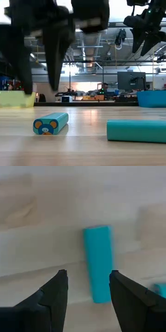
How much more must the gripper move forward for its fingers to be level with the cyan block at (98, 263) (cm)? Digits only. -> 3.6
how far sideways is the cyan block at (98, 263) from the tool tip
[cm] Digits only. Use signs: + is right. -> +1.2
